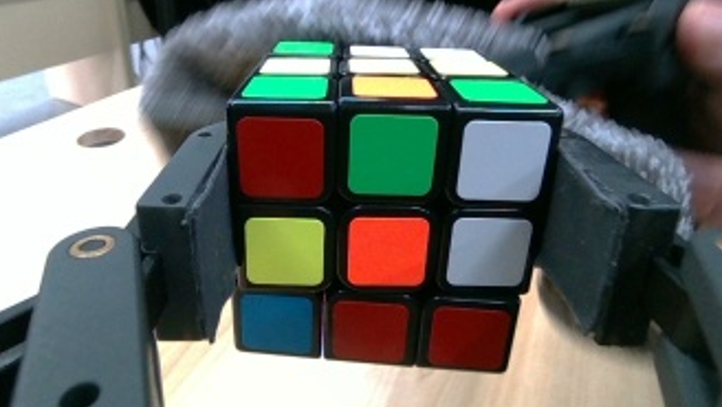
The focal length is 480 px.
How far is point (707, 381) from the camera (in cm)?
5.0
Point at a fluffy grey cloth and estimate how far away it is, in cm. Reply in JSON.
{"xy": [333, 9], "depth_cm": 14.0}
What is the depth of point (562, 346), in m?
0.280
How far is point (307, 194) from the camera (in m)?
0.085
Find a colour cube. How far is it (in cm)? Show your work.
Location: (392, 139)
Opposite edges: (232, 192), (544, 215)
Apparent size = √((544 − 232)² + (215 − 192)²) = 313 px
Real size ≈ 5.4 cm
Depth = focal length × real size / apparent size = 480 × 5.4 / 313 = 8.3 cm
